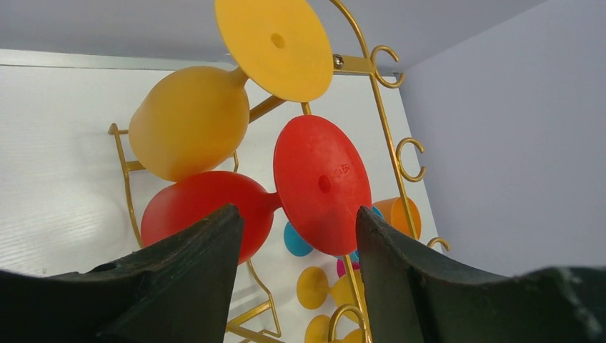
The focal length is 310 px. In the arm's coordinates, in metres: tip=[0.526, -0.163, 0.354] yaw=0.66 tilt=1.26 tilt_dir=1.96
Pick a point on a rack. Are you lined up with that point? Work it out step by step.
Rack: at (350, 64)
Going straight down, the gripper lands at: (297, 209)
Gap right in the image: about 0.050 m
Gap up in the image: about 0.107 m
Image right, in the arm's axes = (cos(yaw), sin(yaw)) = (cos(0.66), sin(0.66)) = (0.790, 0.613)
Image up, in the arm's axes = (-sin(yaw), cos(yaw)) = (-0.613, 0.790)
Move = gap right * image right + gap up * image up = 0.050 * (0.790, 0.613) + 0.107 * (-0.613, 0.790) = (-0.026, 0.115) m
Goal = tip + move = (0.526, -0.163) + (-0.026, 0.115) = (0.500, -0.048) m
Length of the move = sqrt((-0.026)^2 + 0.115^2) = 0.118 m
Lined up (within 0.02 m)? 0.118 >= 0.02, so no
